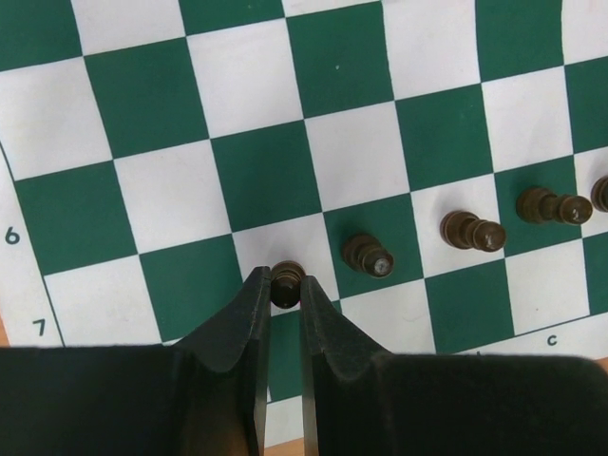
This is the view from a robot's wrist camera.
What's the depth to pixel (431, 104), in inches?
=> 6.5 inches
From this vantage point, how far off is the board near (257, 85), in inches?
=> 6.1 inches
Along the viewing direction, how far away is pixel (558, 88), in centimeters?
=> 17.3 centimeters
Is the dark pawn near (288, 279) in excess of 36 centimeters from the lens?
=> Nope
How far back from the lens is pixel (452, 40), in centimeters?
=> 16.4 centimeters
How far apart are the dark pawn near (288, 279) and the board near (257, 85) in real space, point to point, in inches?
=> 2.9 inches
